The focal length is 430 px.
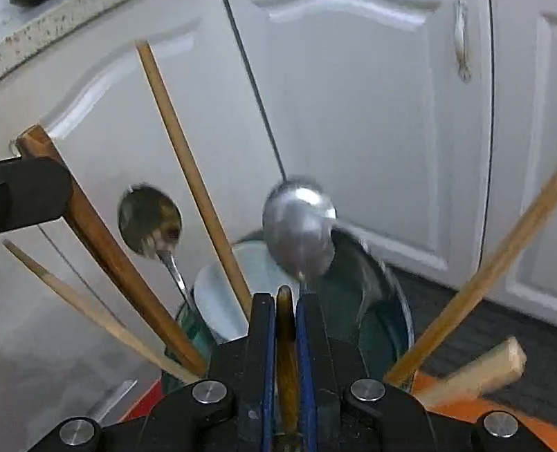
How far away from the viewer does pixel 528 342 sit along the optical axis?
72.6 centimetres

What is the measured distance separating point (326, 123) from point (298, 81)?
9.0cm

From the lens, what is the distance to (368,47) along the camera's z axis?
1.848 ft

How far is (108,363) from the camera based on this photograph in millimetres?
730

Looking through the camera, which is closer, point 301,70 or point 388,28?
point 388,28

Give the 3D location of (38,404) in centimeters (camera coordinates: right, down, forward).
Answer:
(-42.4, 32.5, 62.7)

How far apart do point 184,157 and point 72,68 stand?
1.505ft

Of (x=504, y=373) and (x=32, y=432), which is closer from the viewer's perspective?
(x=504, y=373)

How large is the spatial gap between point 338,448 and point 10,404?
2.432 ft

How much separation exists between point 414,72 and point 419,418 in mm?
557

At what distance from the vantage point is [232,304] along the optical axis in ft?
0.705

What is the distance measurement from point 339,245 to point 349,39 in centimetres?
47.7

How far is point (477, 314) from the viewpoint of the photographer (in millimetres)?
811

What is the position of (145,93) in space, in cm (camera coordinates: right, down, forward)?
(-20.7, -20.5, 62.0)

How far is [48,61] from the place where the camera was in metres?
0.479

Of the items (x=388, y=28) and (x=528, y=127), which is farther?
(x=388, y=28)

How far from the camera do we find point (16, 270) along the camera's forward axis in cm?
54.1

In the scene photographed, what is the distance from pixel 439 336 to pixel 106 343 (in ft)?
2.353

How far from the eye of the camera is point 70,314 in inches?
25.03

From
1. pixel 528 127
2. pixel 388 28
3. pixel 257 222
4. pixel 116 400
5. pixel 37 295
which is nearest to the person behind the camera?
pixel 528 127

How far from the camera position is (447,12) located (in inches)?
17.57

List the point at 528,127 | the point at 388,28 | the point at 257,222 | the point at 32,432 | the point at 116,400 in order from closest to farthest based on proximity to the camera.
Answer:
the point at 528,127 → the point at 388,28 → the point at 32,432 → the point at 116,400 → the point at 257,222

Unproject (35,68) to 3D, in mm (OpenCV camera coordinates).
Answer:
(-320, -204, 468)
